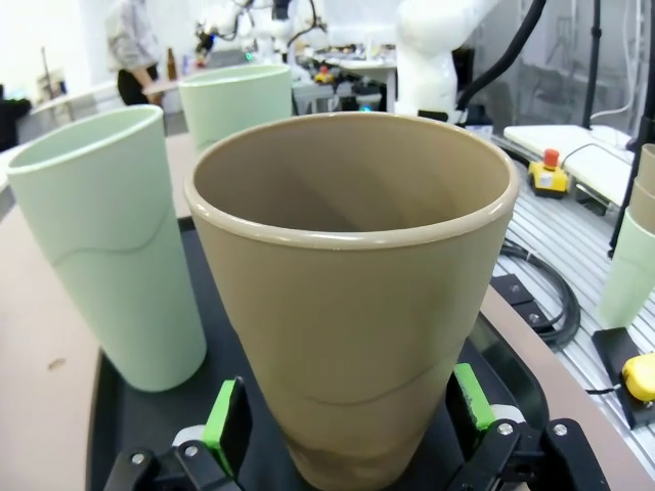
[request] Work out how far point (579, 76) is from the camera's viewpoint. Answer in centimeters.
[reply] around 238.8 cm
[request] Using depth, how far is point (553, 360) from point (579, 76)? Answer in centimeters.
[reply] around 333.7 cm
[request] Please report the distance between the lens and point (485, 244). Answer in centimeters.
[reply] around 6.6 cm
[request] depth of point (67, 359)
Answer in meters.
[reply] around 0.233 m
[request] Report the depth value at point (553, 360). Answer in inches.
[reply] around 8.5 in
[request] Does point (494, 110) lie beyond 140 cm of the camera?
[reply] yes
